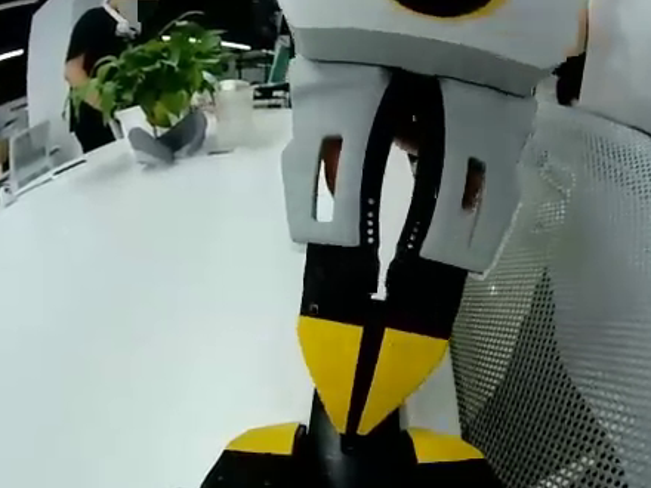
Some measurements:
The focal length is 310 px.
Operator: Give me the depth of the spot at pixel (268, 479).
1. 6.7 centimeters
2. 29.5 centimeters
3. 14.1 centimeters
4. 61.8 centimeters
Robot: 1.
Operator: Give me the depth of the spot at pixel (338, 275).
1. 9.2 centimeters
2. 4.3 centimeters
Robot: 1.
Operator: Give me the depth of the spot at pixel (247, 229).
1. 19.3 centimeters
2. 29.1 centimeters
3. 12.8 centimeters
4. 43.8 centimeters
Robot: 2.
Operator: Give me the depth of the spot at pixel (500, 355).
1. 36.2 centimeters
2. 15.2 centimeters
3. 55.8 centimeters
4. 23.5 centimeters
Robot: 2.
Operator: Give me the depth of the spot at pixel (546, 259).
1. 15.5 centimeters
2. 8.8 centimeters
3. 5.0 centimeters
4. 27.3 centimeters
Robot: 1.
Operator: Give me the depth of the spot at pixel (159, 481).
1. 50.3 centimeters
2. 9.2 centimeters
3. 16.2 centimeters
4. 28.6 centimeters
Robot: 2.
